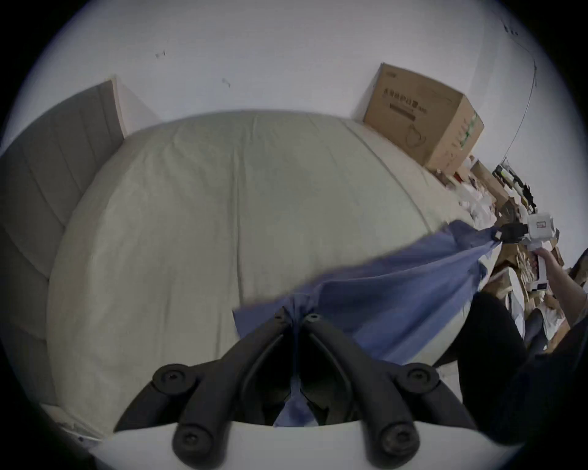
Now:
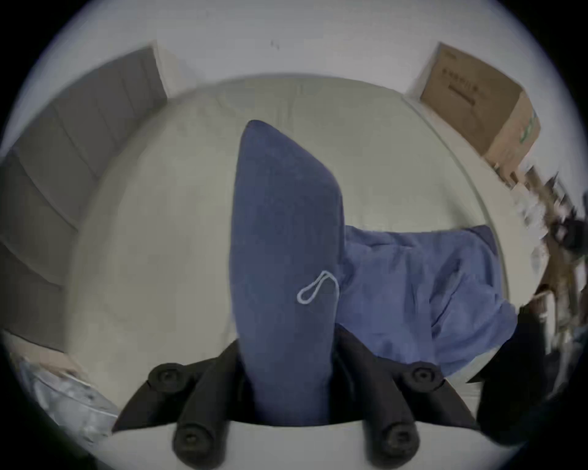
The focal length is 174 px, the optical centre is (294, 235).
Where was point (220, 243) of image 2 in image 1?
[191, 293]
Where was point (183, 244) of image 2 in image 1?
[153, 296]
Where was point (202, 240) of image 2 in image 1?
[172, 292]
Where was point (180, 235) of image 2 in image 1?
[148, 287]
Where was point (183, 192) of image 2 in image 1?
[143, 240]
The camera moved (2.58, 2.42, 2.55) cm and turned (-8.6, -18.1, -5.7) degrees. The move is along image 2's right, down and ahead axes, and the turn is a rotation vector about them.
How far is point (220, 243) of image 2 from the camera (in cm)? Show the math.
Same point in image 1: (191, 293)
Lens distortion: too large to triangulate
Estimated depth ≈ 22.2 cm
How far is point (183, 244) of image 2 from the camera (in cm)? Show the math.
Same point in image 1: (153, 296)
Lens distortion: too large to triangulate
Estimated depth ≈ 22.5 cm
